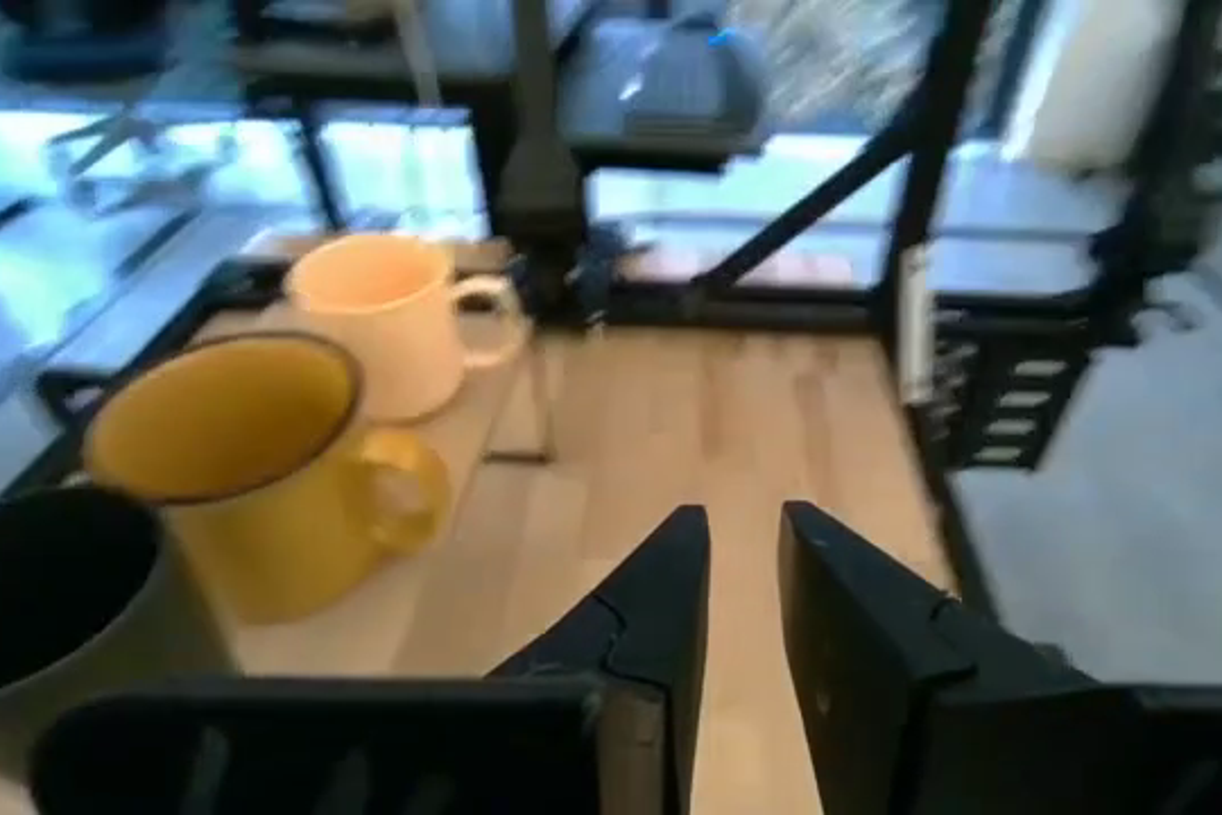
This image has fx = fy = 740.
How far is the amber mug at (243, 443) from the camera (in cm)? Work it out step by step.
Physical size ≈ 14.1 cm
Opposite edges: (170, 359), (361, 579)
Size in pixels = sqrt((361 - 170)^2 + (579 - 359)^2) = 291 px
Depth = focal length * physical size / size in pixels = 740 * 14.1 / 291 = 35.9 cm
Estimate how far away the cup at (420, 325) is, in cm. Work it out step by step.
Physical size ≈ 11.3 cm
Opposite edges: (358, 235), (460, 383)
Size in pixels = sqrt((460 - 358)^2 + (383 - 235)^2) = 180 px
Depth = focal length * physical size / size in pixels = 740 * 11.3 / 180 = 46.5 cm
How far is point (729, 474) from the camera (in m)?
0.647
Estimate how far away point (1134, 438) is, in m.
1.931
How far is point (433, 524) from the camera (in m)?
0.361
